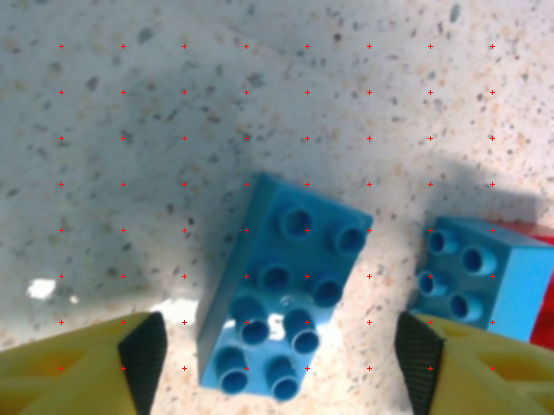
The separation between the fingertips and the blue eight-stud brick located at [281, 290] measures 1 cm.
